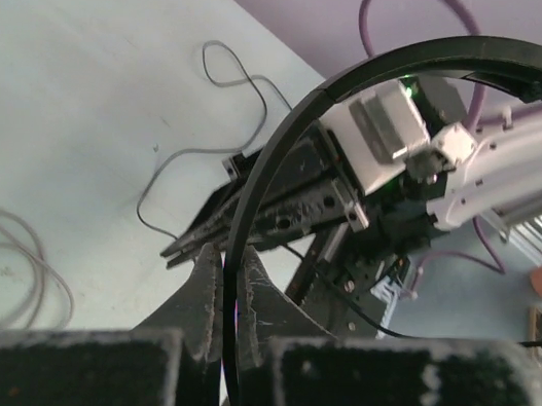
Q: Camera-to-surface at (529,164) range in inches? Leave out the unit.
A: 18.5
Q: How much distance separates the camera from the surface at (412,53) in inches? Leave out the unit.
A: 4.5
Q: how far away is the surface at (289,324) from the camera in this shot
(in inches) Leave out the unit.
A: 3.2
